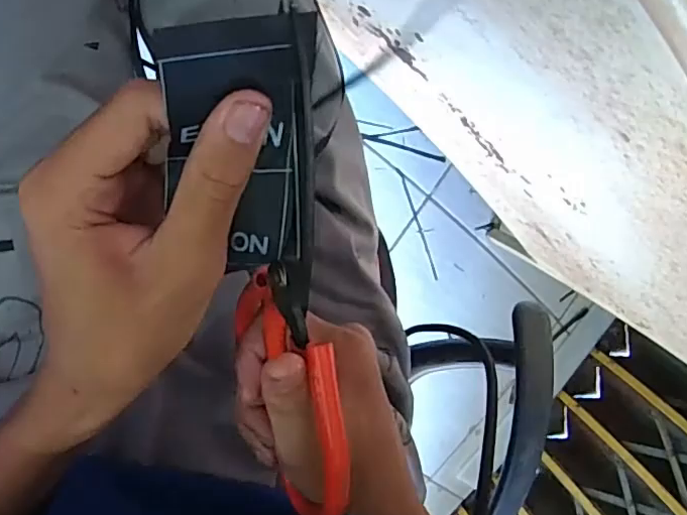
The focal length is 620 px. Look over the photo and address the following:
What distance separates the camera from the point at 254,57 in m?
0.173

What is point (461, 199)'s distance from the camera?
103.6 centimetres

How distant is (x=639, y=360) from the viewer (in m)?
1.207

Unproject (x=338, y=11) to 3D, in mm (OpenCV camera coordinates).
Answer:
(7, -246, 595)

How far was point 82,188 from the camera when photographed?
0.545 ft

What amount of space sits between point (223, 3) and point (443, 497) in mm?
1111

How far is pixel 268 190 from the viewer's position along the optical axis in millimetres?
196

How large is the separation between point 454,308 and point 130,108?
96.9 centimetres

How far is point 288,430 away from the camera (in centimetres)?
23.4

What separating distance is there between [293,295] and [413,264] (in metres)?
0.824

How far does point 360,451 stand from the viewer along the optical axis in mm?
257

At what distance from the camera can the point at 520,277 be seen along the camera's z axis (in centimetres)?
111.0

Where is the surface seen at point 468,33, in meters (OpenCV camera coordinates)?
(0.103, -0.166, 0.443)

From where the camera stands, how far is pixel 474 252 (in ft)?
3.512

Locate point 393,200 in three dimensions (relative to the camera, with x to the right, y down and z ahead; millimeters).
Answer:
(83, -91, 1000)
